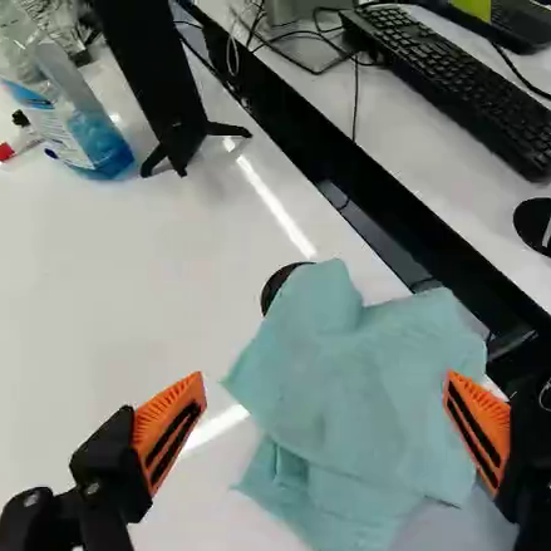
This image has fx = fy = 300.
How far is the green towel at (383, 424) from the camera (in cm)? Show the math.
Real size ≈ 20.3 cm
Opposite edges: (250, 343), (472, 478)
Size in the image = √((472 - 250)² + (478 - 343)²) = 260 px
Depth = focal length · real size / size in the image = 300 · 20.3 / 260 = 23.4 cm
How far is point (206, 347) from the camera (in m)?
0.29
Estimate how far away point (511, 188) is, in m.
0.37
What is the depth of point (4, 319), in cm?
29.9
